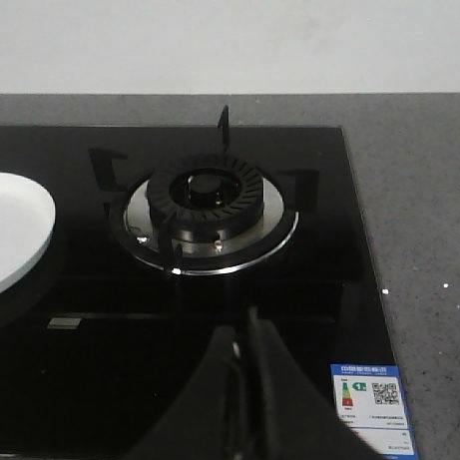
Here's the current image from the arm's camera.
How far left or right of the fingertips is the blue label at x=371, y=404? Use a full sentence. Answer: Lining my fingers up with the blue label at x=371, y=404 takes a sideways move of 0.084 metres to the right.
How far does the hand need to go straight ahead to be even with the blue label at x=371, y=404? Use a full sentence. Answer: To be level with the blue label at x=371, y=404, the gripper must still advance 0.164 metres.
